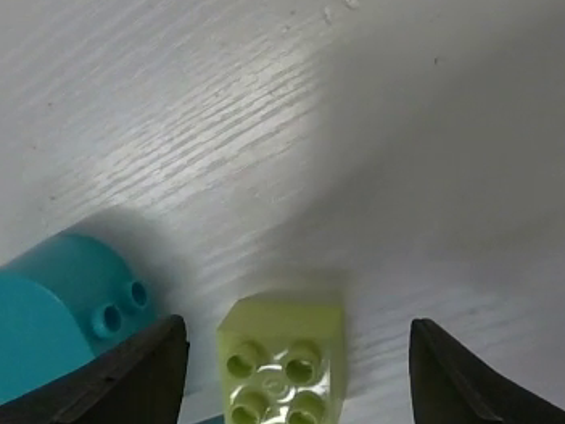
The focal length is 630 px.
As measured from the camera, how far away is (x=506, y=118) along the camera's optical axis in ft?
0.495

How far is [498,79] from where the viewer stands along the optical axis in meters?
0.149

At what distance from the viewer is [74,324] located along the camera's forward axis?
162 millimetres

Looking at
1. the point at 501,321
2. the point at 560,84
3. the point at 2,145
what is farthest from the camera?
the point at 2,145

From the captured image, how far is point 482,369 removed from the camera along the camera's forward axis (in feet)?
0.343

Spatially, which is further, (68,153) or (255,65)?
(68,153)

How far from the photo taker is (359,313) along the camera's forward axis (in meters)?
0.176

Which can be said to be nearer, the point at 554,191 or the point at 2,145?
the point at 554,191

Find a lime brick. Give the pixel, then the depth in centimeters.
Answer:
[284,361], 16.1 centimeters

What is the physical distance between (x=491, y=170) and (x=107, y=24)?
0.105 m

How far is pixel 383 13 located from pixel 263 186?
0.053m

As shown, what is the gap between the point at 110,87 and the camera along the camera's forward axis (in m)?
0.174

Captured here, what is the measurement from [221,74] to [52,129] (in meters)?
0.053

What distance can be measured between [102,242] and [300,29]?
8.4cm

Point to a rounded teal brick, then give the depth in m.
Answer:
[49, 329], 0.163 m

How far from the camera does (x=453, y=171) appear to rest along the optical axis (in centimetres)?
15.8

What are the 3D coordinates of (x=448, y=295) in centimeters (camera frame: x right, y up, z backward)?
(4.5, -2.3, -16.8)

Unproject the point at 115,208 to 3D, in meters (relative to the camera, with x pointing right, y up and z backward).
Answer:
(-0.048, 0.001, -0.185)

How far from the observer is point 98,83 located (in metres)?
0.174
